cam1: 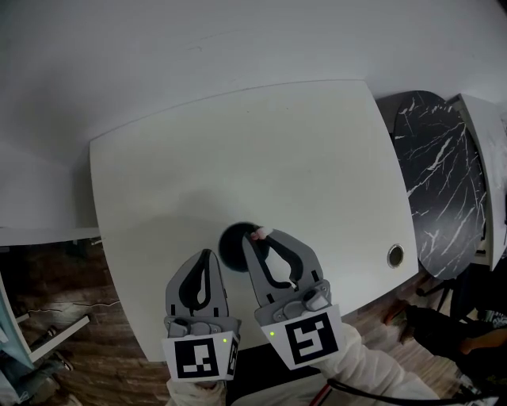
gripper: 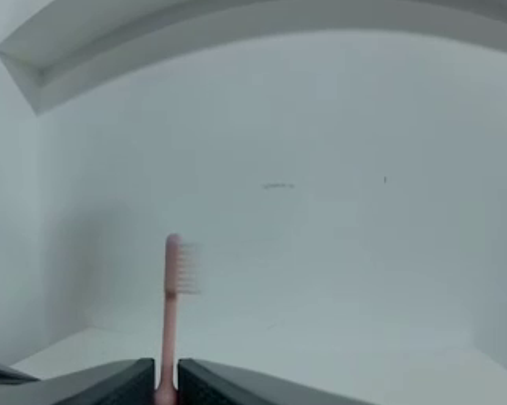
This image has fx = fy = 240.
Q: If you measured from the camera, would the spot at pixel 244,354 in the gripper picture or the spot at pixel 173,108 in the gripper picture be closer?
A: The spot at pixel 244,354 in the gripper picture.
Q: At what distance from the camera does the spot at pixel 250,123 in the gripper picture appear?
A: 0.422 m.
